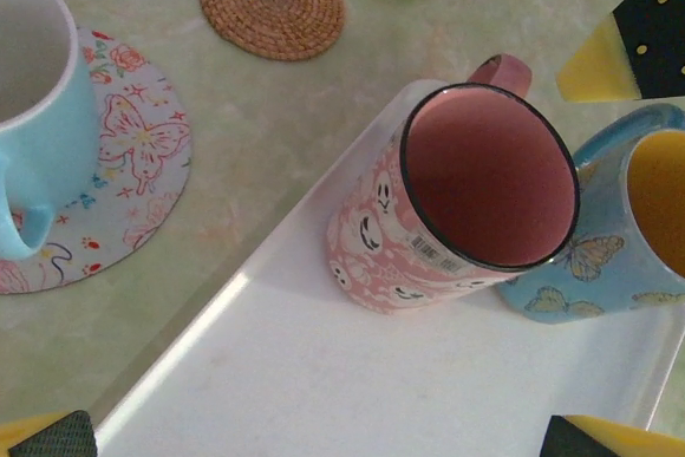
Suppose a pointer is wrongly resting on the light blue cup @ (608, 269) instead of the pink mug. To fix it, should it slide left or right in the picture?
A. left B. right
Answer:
A
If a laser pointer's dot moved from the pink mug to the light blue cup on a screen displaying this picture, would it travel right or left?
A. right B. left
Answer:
A
